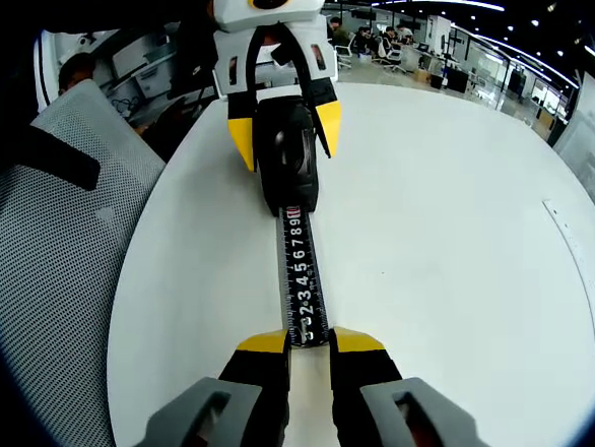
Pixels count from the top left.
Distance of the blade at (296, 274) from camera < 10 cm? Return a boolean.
false
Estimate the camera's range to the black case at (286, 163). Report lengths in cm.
14.8
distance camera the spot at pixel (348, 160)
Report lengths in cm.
23.1
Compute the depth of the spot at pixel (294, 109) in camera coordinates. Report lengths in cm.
13.9
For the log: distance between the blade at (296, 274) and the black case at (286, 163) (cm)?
7.7
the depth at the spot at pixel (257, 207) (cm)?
19.4
